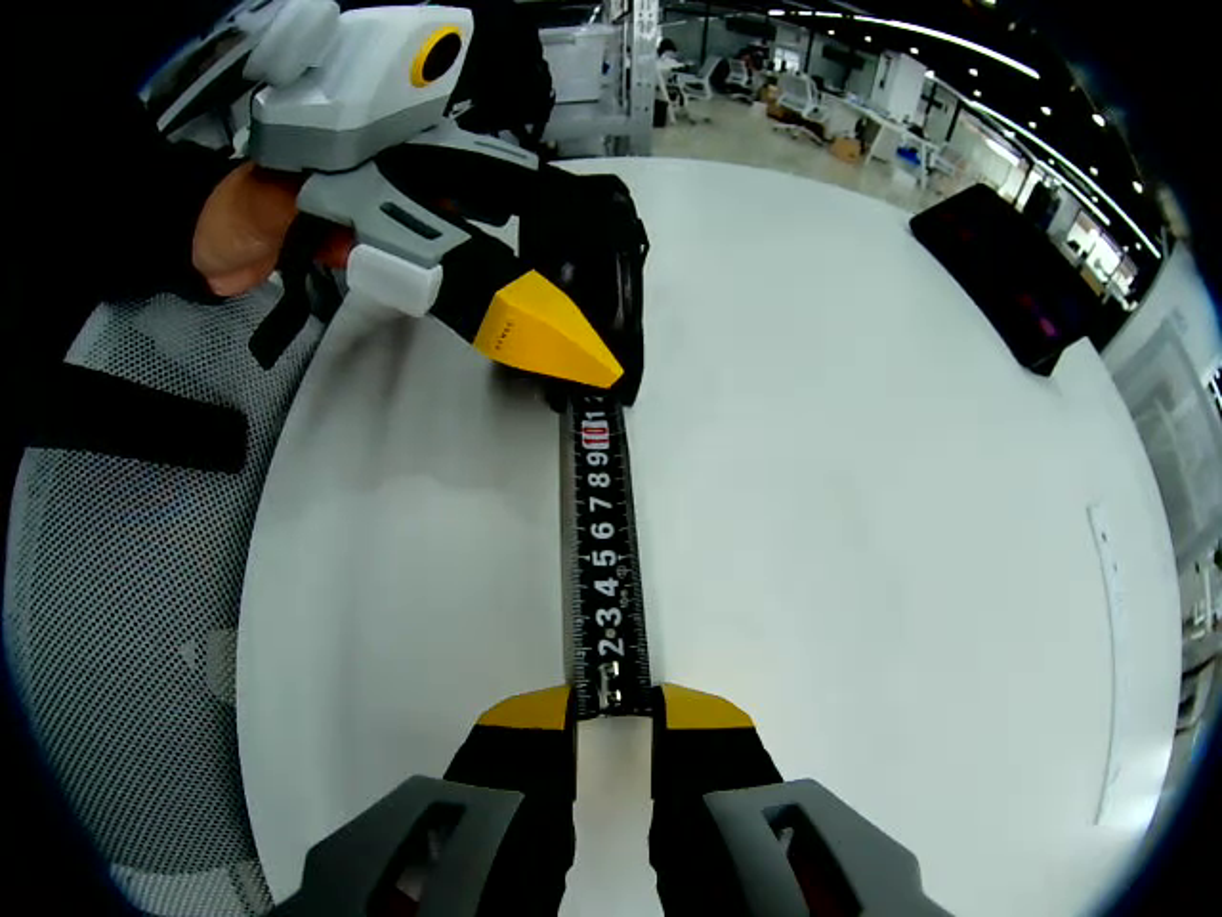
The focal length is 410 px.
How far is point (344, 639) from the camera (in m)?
0.133
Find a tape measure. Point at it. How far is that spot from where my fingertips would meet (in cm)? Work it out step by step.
Where the fingertips would meet: pixel (627, 670), depth ≈ 12.5 cm
Tape measure: pixel (608, 648), depth ≈ 11.0 cm
Ahead = object depth − fingertip depth = 11.0 − 12.5 = -1.5 cm
Right of the fingertips ≈ -0.6 cm
Down from the fingertips ≈ -1.5 cm
Total distance = √(ahead² + right² + down²) = √((-1.5)² + (-0.6)² + (-1.5)²) = 2.2 cm
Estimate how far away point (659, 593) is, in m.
0.145
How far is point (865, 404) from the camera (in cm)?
18.4
